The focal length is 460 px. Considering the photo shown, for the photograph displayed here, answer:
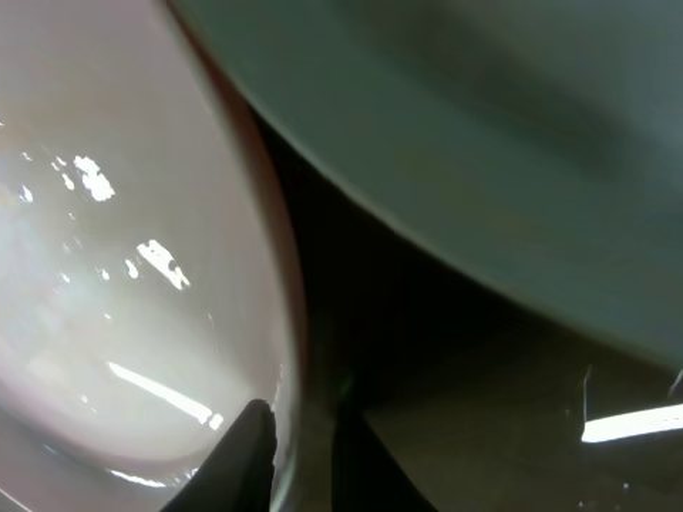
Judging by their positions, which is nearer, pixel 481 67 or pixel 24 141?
pixel 481 67

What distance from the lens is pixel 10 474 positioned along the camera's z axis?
148mm

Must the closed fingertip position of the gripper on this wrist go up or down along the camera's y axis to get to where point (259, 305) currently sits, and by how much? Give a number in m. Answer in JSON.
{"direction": "up", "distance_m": 0.024}

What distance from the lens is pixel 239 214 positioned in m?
0.096

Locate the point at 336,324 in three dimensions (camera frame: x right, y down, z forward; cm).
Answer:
(-0.1, 1.5, 10.1)

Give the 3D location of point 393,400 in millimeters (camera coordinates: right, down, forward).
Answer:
(11, 32, 102)

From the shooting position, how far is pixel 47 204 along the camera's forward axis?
117 millimetres

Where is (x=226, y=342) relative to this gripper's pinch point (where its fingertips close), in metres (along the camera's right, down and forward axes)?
(-0.019, -0.014, 0.016)

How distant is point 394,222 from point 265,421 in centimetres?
4.4

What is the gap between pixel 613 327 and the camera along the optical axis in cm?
8.3

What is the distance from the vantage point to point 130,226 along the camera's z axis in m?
0.111

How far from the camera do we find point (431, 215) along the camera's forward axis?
3.38 inches

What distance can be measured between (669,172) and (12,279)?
0.161 meters

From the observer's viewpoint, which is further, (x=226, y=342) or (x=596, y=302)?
(x=226, y=342)

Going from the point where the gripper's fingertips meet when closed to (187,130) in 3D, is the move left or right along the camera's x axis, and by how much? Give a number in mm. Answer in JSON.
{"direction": "left", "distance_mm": 23}

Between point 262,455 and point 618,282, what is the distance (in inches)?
2.56

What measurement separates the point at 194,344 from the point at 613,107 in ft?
0.326

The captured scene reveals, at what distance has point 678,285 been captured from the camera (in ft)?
0.251

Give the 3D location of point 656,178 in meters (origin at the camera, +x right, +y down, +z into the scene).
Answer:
(0.046, -0.011, 0.071)

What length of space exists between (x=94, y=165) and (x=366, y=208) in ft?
0.226

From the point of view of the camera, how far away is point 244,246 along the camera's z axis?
0.099 meters

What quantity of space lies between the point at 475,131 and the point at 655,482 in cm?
7.0

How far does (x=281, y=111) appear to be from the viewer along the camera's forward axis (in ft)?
0.281

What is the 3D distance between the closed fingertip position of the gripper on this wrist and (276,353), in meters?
0.017
